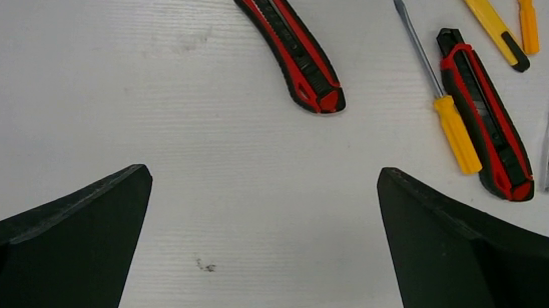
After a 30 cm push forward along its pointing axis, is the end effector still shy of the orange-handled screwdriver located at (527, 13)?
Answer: no
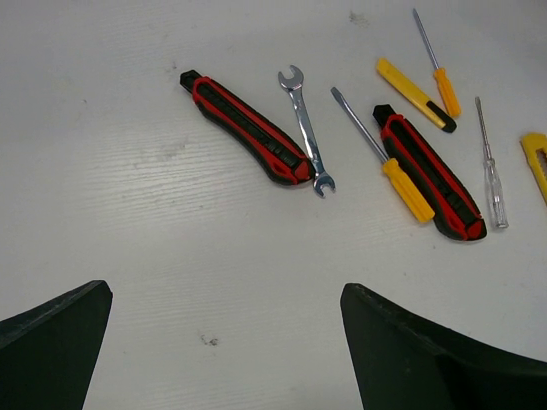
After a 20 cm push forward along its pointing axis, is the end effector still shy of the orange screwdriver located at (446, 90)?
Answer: yes
